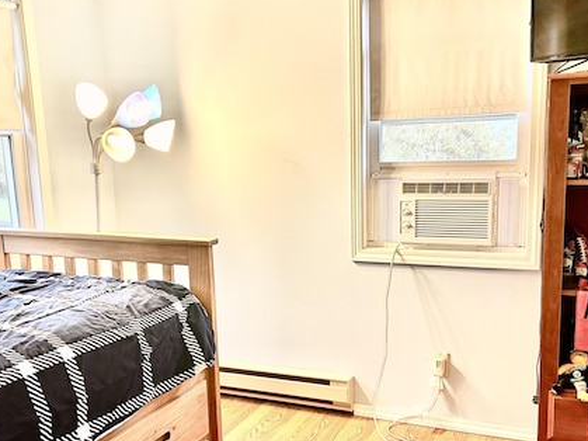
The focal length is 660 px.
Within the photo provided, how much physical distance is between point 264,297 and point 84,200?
107cm

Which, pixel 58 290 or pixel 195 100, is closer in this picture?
pixel 58 290

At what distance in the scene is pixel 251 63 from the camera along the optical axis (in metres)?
3.09

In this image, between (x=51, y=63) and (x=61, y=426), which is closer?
(x=61, y=426)

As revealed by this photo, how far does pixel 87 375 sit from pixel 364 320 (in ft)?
5.28

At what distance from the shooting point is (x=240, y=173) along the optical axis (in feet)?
10.5

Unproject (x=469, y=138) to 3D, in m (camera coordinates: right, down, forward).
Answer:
(0.74, -0.34, 2.83)

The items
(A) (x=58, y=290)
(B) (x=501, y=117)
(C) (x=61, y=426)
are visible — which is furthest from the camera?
(B) (x=501, y=117)

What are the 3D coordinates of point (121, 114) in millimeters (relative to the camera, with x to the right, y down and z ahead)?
(-810, -495, 3095)

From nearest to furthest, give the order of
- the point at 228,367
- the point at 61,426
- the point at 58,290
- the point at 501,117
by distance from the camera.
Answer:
the point at 61,426
the point at 58,290
the point at 501,117
the point at 228,367

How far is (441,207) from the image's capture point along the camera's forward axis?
2835 mm

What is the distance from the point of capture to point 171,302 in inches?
83.5

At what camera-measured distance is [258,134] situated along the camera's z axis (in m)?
3.13

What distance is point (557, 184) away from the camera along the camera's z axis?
91.1 inches

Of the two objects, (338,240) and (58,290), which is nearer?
(58,290)

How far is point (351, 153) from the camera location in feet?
9.71

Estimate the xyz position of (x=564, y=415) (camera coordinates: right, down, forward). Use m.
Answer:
(0.98, 0.70, 2.37)

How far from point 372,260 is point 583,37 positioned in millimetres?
1222

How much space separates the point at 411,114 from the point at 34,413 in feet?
6.53

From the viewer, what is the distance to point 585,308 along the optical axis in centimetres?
233

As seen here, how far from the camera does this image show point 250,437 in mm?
2838

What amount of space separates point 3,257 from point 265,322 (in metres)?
1.25

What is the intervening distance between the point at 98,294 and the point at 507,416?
182 centimetres
